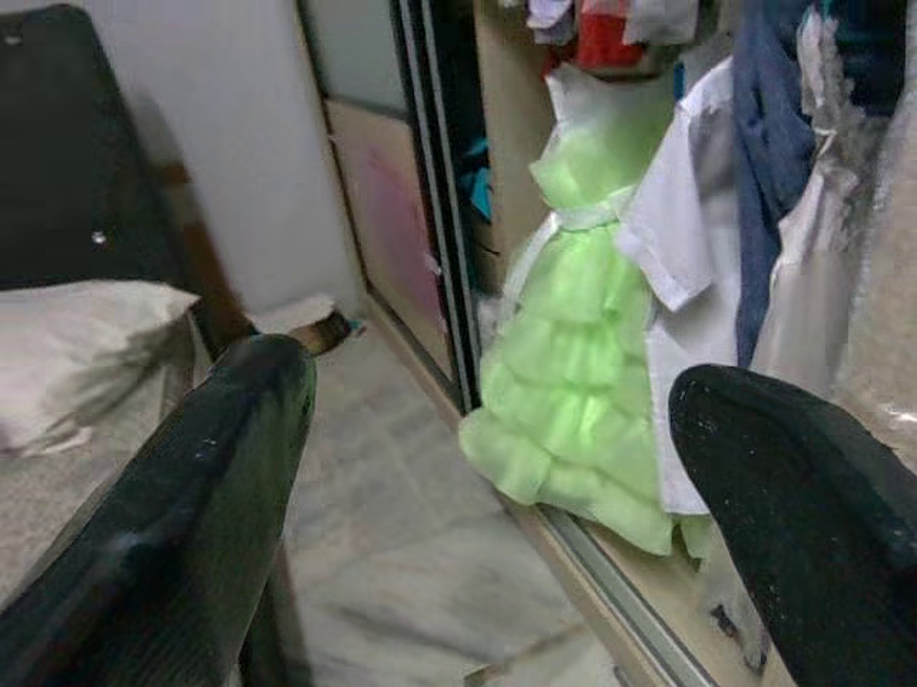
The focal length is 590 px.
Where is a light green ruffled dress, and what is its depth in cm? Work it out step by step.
Position in the image: (559, 435)
Edges: (563, 126), (567, 509)
Span in the image = √((567 − 563)² + (509 − 126)²) = 383 px
Physical span ≈ 53.1 cm
Distance from the camera = focal length × physical span / span in the image = 590 × 53.1 / 383 = 81.8 cm
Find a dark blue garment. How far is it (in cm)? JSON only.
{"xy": [775, 139], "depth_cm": 51.6}
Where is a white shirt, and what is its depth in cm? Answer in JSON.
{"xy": [679, 232], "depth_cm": 56.8}
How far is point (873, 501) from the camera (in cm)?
6.1
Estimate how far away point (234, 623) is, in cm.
7.2
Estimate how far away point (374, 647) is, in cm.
88.4
